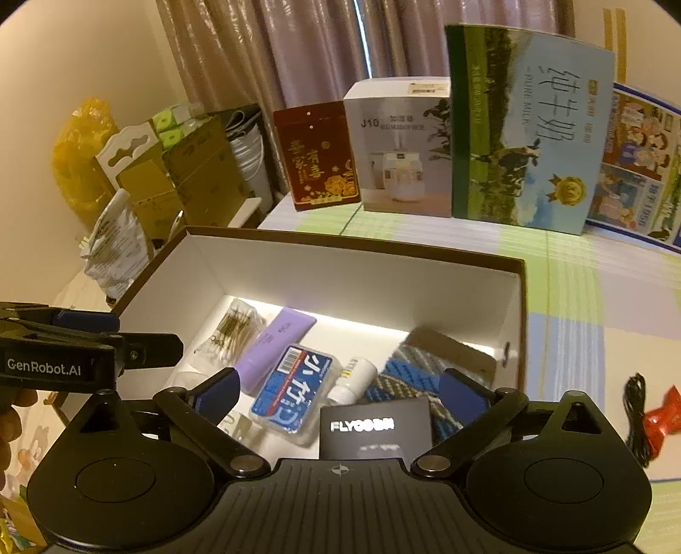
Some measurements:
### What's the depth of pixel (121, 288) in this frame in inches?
around 31.6 in

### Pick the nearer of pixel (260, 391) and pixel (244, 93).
pixel (260, 391)

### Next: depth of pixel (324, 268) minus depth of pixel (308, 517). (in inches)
around 9.7 in

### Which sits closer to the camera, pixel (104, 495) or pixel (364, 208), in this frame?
pixel (104, 495)

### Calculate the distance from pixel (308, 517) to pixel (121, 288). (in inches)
around 39.8 in

